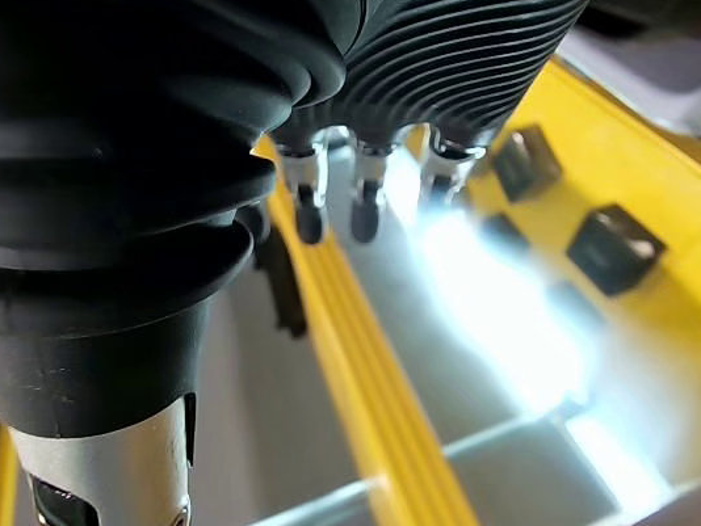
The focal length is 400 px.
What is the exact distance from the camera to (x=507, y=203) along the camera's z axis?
2.611ft

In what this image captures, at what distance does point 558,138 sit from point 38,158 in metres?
0.75

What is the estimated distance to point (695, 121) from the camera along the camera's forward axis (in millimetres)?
244

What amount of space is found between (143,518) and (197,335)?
3.8 cm

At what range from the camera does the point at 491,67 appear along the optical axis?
0.10 m

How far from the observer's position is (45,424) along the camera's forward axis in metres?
0.06

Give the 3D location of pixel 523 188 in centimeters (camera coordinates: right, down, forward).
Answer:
(30.7, -13.3, 75.2)

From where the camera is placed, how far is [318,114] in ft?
0.34

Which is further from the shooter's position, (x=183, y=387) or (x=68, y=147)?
(x=183, y=387)

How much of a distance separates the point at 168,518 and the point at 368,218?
13.1cm

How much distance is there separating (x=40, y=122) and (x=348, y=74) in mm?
67

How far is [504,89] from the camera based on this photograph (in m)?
0.10

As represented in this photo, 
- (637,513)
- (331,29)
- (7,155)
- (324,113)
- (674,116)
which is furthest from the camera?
(637,513)

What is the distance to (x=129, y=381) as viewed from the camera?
0.191 ft

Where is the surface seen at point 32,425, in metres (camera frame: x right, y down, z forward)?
(-0.050, 0.025, 0.057)

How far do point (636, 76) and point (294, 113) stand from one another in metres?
0.27

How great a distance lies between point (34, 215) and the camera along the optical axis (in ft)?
0.14

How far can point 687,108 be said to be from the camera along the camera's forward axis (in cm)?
24.5

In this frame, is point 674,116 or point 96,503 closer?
point 96,503

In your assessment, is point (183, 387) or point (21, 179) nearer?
point (21, 179)

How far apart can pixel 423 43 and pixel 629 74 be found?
258 mm

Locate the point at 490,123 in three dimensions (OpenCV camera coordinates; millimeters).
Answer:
(39, -39, 119)

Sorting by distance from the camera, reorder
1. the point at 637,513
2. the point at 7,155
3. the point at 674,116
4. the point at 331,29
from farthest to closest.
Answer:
the point at 637,513 > the point at 674,116 > the point at 331,29 > the point at 7,155
